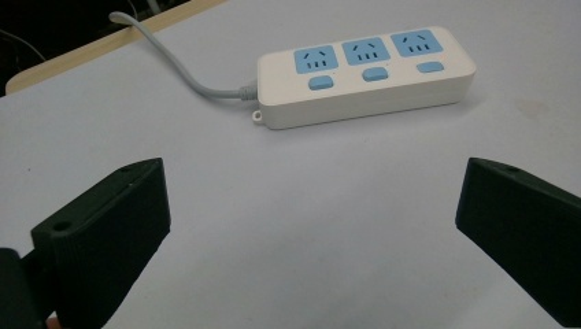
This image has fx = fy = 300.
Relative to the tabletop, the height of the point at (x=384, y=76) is 3.0 centimetres.
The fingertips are 8.4 centimetres off the tabletop.
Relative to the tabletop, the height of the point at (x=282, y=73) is 2.8 centimetres.
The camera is 18.0 centimetres above the tabletop.
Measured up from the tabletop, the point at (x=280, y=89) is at 2.7 centimetres.
